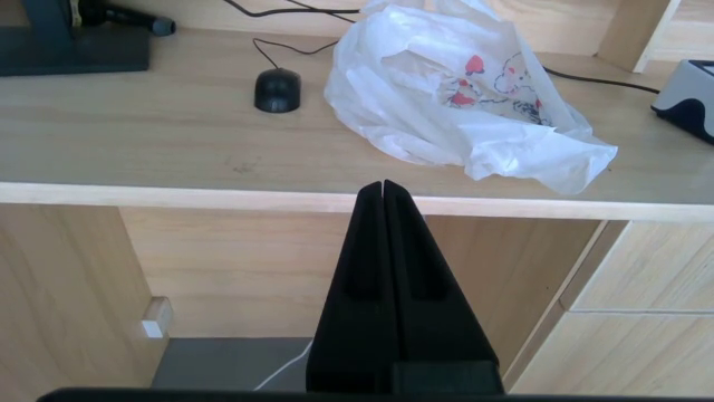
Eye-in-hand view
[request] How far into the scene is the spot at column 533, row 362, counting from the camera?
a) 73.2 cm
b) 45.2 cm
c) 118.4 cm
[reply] b) 45.2 cm
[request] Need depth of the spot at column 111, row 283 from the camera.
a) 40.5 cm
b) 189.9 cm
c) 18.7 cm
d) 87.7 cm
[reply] d) 87.7 cm
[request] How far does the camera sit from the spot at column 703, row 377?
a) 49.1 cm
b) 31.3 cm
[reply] a) 49.1 cm
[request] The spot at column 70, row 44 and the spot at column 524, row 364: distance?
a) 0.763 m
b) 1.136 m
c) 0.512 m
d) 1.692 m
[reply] a) 0.763 m
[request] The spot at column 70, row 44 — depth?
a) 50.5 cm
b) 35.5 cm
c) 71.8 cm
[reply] a) 50.5 cm
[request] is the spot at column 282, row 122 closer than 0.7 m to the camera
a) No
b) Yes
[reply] b) Yes
